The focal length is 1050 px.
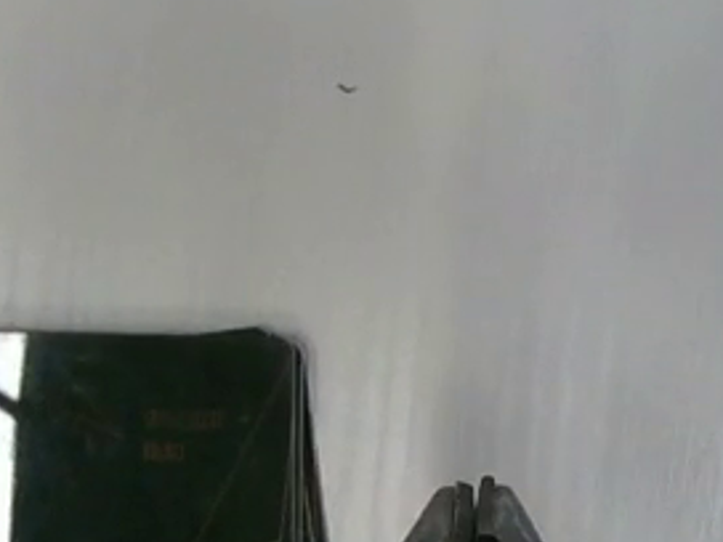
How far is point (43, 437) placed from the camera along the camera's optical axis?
0.20 meters

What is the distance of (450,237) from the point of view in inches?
7.33

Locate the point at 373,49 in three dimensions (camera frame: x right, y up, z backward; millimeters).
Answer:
(3, 39, -190)

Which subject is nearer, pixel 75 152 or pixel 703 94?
pixel 703 94

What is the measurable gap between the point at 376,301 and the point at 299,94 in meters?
0.04

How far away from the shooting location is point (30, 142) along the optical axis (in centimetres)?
20.1

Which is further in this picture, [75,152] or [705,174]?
[75,152]

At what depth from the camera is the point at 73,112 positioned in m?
0.20

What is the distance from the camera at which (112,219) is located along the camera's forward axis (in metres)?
0.20

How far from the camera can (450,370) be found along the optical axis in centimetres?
18.6

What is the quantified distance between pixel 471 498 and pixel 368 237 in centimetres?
6.4

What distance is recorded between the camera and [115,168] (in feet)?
0.65

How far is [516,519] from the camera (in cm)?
12.4

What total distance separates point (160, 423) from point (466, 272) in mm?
62

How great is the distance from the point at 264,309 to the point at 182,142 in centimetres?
3.3

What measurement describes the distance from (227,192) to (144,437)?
0.05 meters

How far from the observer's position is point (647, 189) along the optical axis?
180mm

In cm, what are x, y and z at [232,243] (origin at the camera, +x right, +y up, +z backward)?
(-2.3, 0.5, -19.3)

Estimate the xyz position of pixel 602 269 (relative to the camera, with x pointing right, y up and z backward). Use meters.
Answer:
(0.043, 0.000, -0.181)

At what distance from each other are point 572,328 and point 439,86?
0.160ft
